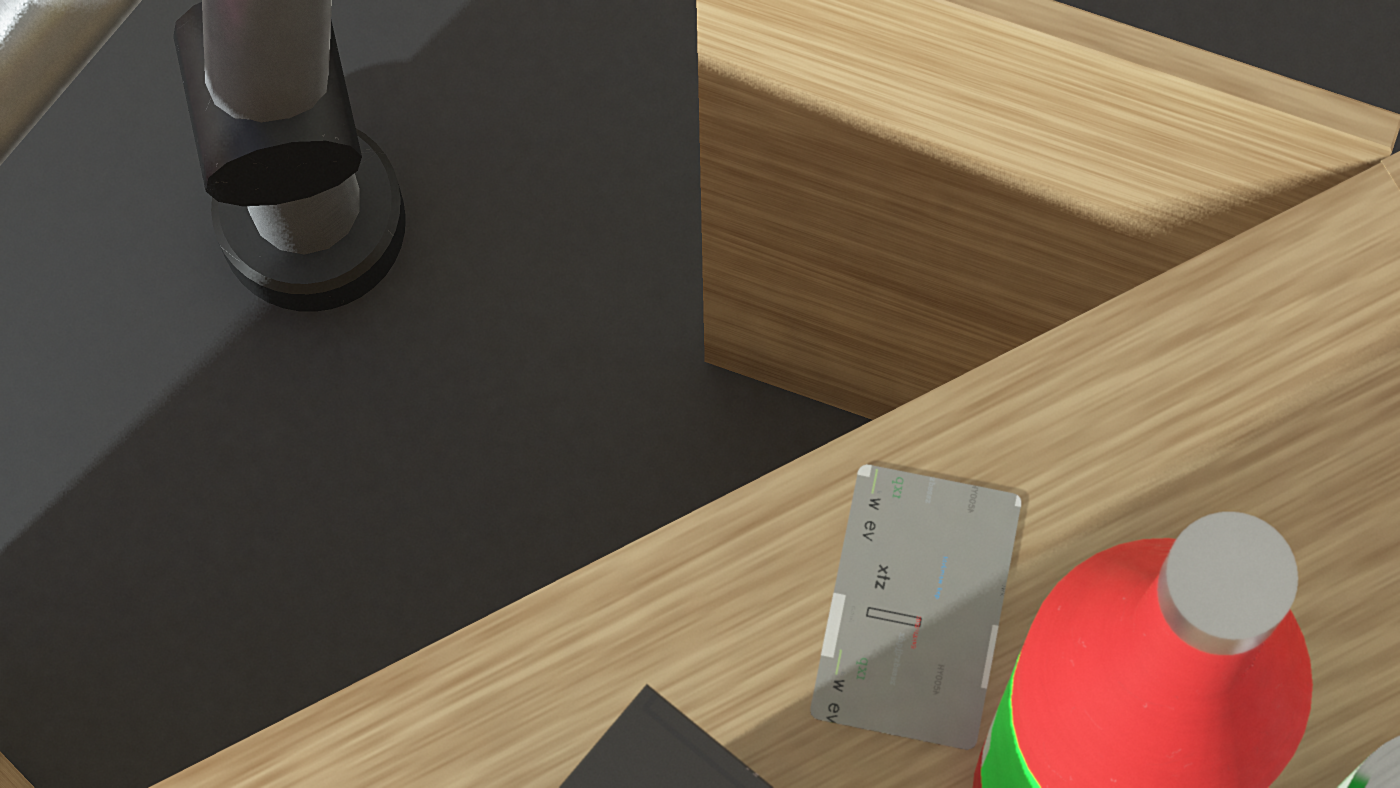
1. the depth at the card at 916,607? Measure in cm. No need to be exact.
106 centimetres
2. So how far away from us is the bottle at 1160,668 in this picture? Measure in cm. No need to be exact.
79 centimetres
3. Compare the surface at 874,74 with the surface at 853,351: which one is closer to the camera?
The surface at 874,74
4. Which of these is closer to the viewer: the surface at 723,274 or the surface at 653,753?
The surface at 653,753
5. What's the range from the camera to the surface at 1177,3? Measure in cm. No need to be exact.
167 centimetres
